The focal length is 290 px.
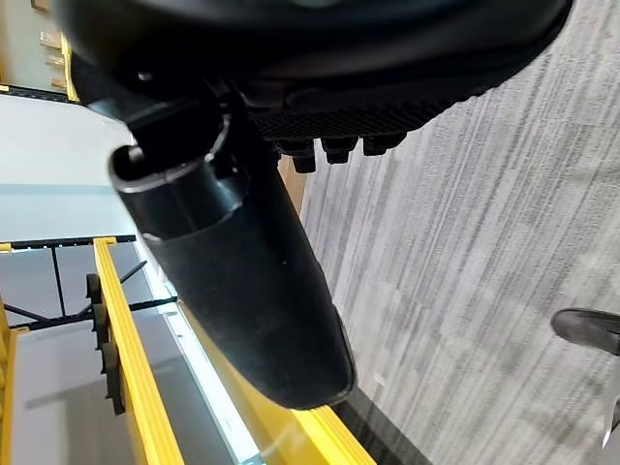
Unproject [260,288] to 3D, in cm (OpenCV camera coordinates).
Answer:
(-1.3, 1.3, 7.7)

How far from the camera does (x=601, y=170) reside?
0.47m

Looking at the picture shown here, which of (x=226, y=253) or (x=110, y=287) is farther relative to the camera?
(x=110, y=287)

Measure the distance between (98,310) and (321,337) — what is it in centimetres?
146.6

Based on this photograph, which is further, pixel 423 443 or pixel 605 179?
pixel 423 443

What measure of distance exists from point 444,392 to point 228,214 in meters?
0.83

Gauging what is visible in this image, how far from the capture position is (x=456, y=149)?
654 millimetres

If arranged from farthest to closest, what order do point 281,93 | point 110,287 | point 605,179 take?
point 110,287
point 605,179
point 281,93

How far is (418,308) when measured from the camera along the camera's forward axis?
75.6 cm

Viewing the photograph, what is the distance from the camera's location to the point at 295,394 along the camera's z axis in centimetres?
9.4

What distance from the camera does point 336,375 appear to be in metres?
0.10

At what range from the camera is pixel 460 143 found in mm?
647

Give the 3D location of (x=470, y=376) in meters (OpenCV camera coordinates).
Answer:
(0.363, 0.310, 0.663)

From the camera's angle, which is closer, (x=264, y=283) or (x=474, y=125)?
(x=264, y=283)

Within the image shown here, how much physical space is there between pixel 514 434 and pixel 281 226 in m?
0.79

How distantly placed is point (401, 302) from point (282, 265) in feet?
2.57

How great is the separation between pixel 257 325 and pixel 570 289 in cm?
64.3

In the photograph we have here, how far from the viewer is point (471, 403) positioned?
664 millimetres

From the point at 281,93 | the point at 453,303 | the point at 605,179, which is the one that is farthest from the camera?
the point at 453,303

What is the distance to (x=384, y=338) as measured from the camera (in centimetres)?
85.0

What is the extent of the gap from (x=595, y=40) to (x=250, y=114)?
26.71 inches

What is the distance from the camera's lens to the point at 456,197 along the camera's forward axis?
2.173ft

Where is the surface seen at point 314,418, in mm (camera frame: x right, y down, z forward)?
(13, 510, 836)
